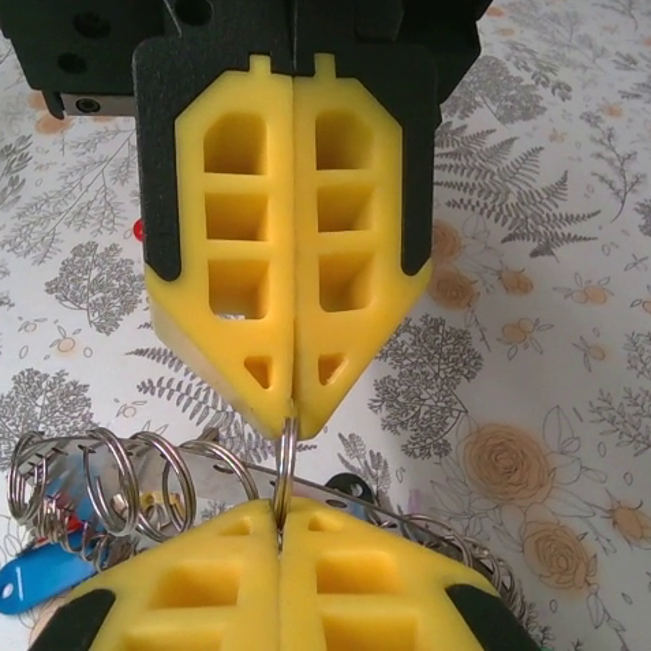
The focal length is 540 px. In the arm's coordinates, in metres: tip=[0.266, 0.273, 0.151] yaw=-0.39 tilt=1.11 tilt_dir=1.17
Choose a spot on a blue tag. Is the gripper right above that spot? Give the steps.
Blue tag: pixel (44, 572)
Where the gripper would land: (268, 642)
Error right in the picture ≈ -0.088 m
Error up in the picture ≈ 0.023 m
Picture right, in the arm's axes = (cos(yaw), sin(yaw)) = (cos(-0.39), sin(-0.39)) = (0.925, -0.380)
Picture up, in the arm's axes = (-sin(yaw), cos(yaw)) = (0.380, 0.925)
Move = error right · picture right + error up · picture up = -0.088 · (0.925, -0.380) + 0.023 · (0.380, 0.925) = (-0.073, 0.055) m
Goal = tip + move = (0.266, 0.273) + (-0.073, 0.055) = (0.193, 0.328) m
Distance to move = √((-0.073)² + 0.055²) = 0.091 m
Lined up (within 0.02 m)? 0.091 ≥ 0.02, so no
